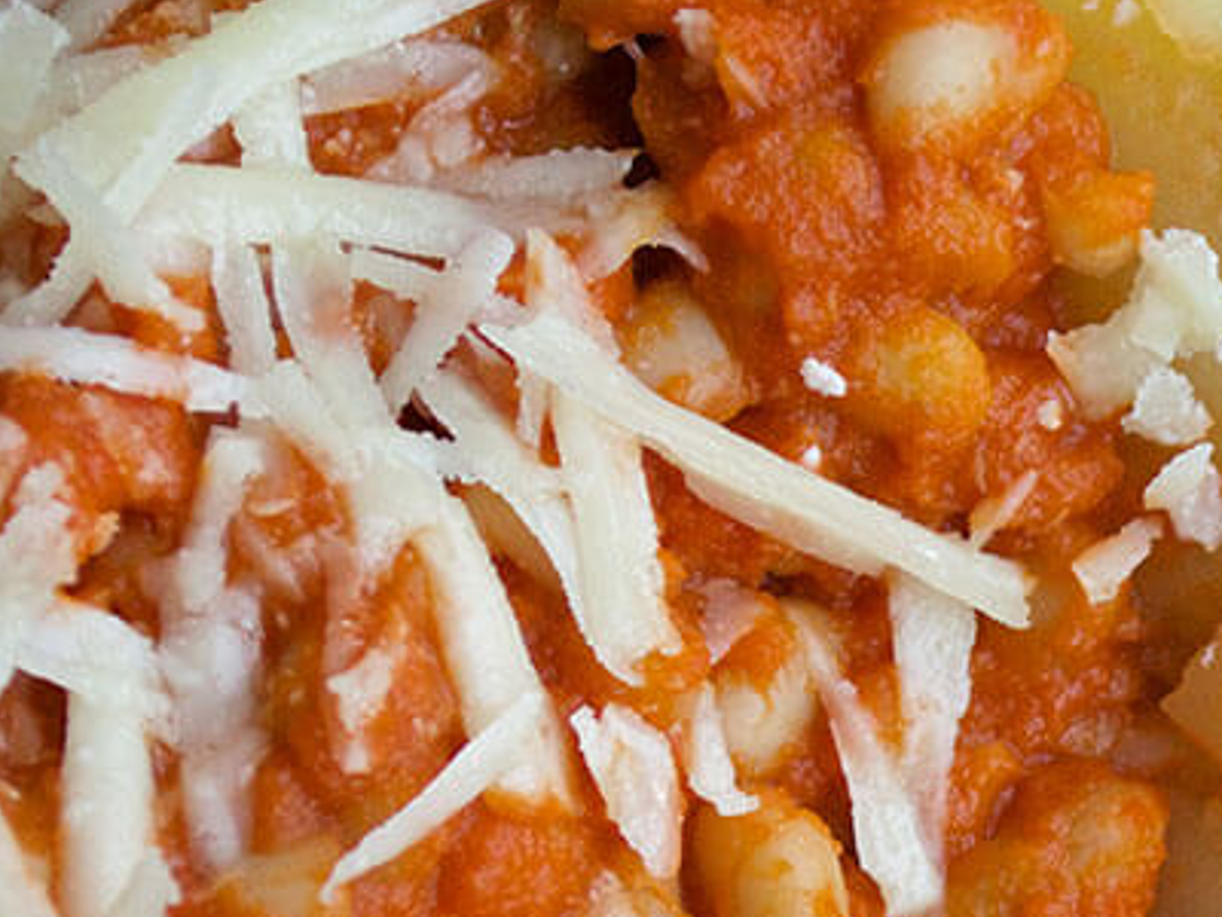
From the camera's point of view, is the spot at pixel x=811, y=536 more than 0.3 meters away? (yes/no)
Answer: No.
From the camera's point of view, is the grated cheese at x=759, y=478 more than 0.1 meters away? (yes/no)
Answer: Yes.
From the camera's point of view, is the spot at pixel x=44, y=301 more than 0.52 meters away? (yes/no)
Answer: No.
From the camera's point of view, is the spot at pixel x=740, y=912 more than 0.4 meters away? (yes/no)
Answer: No.
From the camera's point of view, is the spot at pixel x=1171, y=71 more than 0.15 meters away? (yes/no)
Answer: Yes.
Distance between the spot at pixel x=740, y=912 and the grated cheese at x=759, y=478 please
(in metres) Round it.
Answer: Approx. 0.02 meters.
